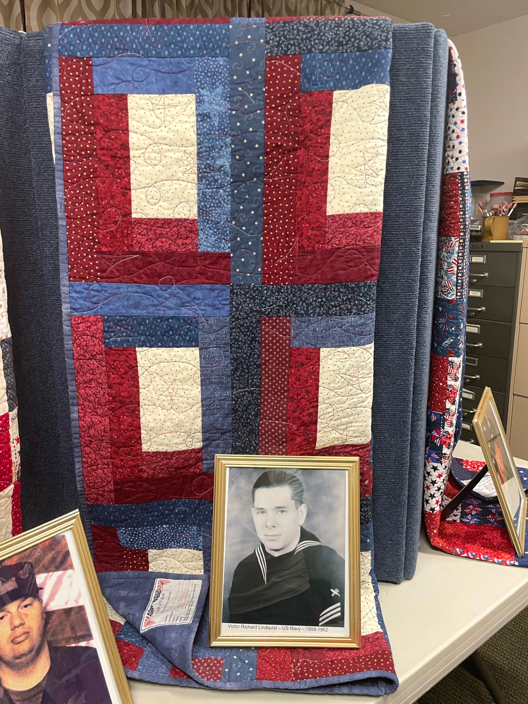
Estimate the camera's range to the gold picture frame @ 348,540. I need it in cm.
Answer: approximately 89 cm
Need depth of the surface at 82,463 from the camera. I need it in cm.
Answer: approximately 97 cm
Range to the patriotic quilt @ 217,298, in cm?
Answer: approximately 93 cm
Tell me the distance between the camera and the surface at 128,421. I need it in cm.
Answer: approximately 96 cm
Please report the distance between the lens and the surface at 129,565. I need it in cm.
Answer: approximately 100 cm
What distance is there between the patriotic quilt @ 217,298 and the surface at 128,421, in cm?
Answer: approximately 23 cm
